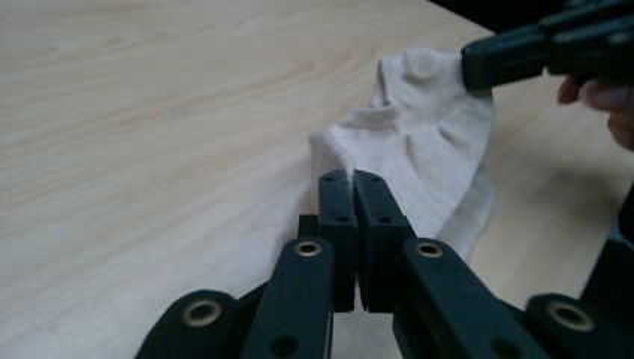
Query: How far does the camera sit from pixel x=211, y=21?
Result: 33.0 centimetres from the camera.
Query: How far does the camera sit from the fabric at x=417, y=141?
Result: 16.5 centimetres from the camera.
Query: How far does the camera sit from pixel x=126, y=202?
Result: 17.0 centimetres from the camera.
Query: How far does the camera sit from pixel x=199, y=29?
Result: 31.5 centimetres from the camera.
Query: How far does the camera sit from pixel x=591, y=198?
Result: 25.0 centimetres from the camera.
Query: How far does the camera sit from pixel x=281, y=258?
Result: 6.8 centimetres from the camera.
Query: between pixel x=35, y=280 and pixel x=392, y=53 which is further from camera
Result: Pixel x=392, y=53 is further.
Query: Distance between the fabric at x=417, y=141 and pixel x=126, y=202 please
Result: 15.5 centimetres or so.
